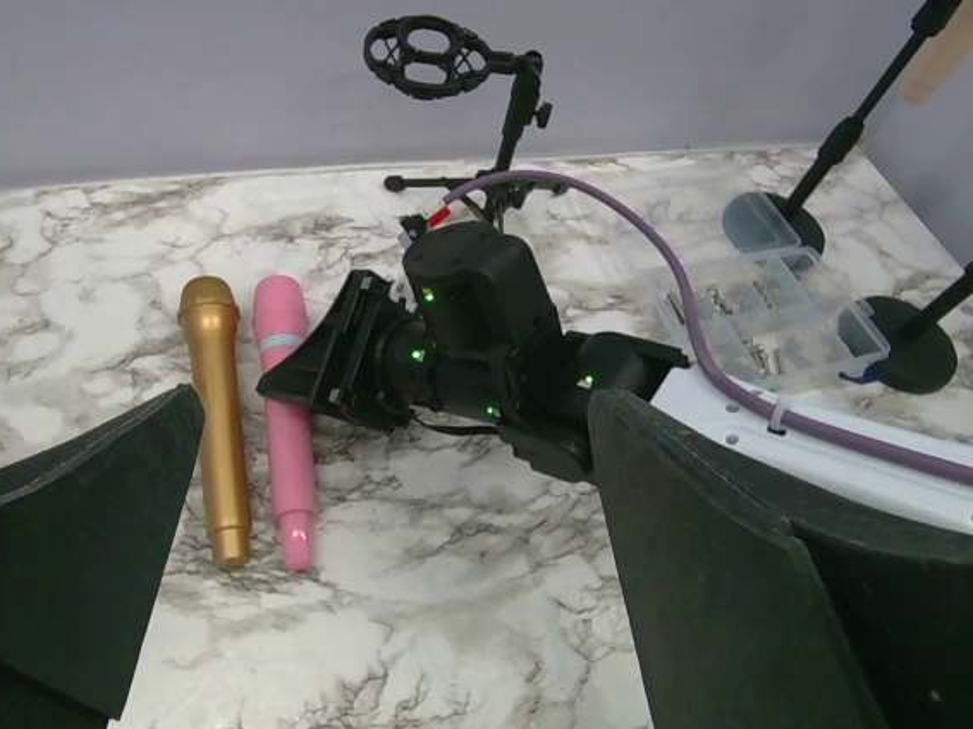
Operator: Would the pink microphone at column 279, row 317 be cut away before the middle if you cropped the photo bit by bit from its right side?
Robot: no
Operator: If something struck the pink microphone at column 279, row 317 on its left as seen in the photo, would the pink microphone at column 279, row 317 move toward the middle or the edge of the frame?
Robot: the middle
